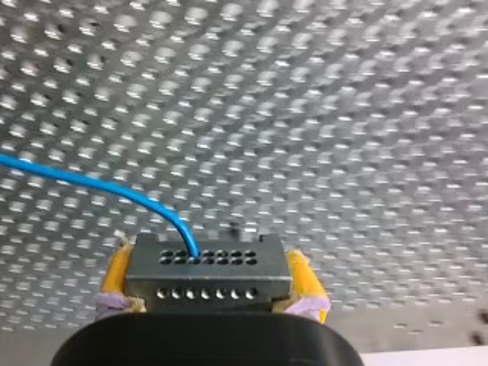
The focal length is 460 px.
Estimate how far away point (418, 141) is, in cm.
30.0
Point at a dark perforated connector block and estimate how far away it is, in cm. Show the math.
Position in the image: (229, 279)
Opposite edges: (128, 272), (288, 272)
Size in pixels = 288 - 128 = 160 px
Real size ≈ 4.2 cm
Distance = focal length × real size / size in pixels = 460 × 4.2 / 160 = 12.1 cm
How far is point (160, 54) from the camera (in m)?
0.270
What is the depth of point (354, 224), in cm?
34.1
